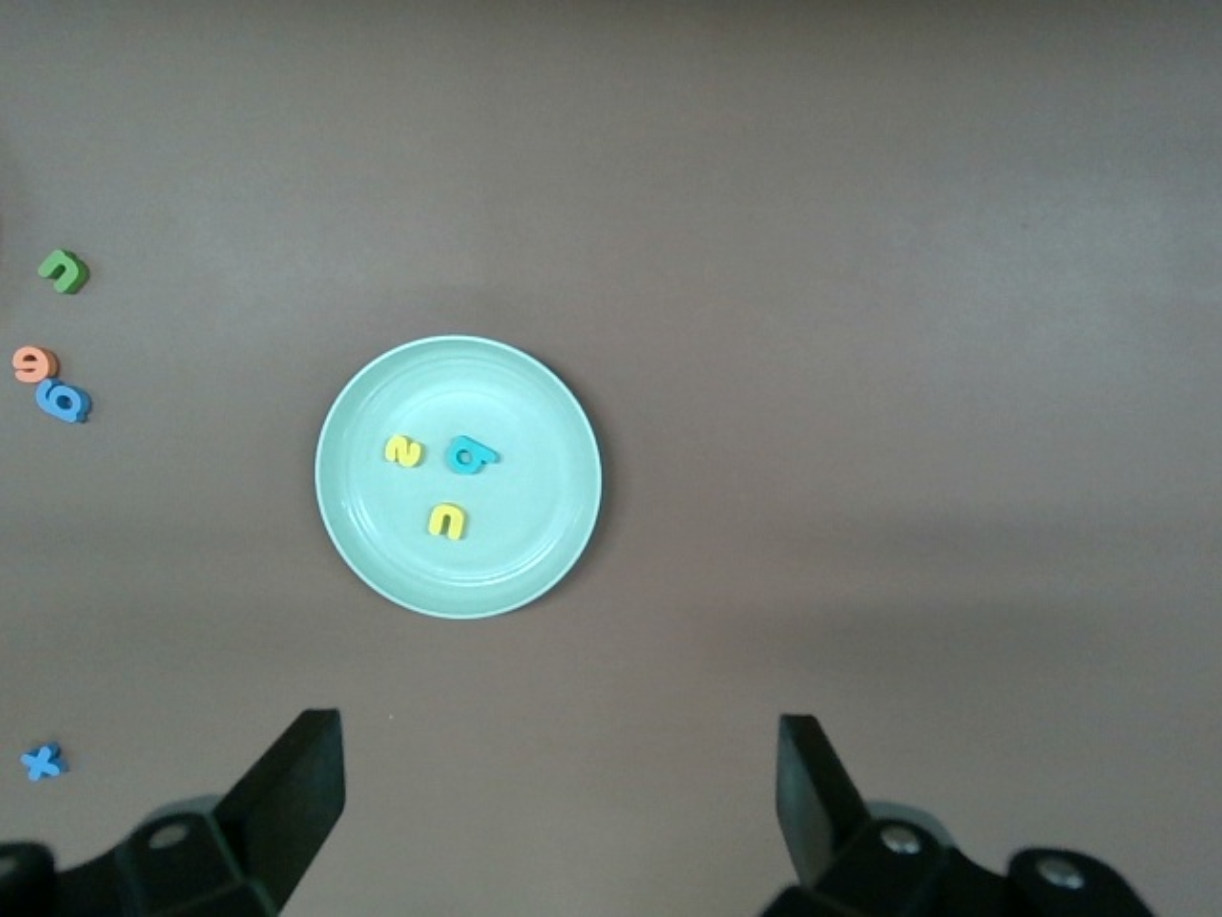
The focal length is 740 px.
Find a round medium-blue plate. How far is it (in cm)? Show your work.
Position in the image: (440, 390)
Opposite edges: (316, 477), (600, 477)
Size in the image = 600 - 316 = 284 px
True size ≈ 19.9 cm
Distance = focal length * true size / size in the image = 740 * 19.9 / 284 = 51.9 cm
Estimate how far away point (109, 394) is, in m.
0.53
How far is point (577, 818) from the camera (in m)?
0.57
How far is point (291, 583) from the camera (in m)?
0.55
